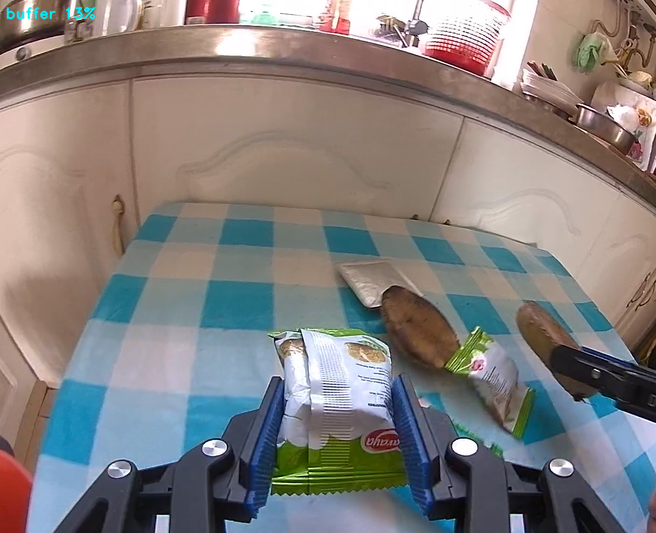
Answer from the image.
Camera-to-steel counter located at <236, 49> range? ~10.8 in
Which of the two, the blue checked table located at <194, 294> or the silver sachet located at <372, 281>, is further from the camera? the silver sachet
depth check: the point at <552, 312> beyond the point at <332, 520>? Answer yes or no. yes
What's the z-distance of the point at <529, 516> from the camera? ~2.1 in
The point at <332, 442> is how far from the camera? ~3.8 in
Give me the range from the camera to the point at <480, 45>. ~26.6 in
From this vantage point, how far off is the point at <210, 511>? ~2.0 in
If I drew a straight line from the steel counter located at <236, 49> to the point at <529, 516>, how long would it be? ~15.3 in
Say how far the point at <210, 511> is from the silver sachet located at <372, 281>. ~9.8 in
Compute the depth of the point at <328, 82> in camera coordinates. ~12.9 in
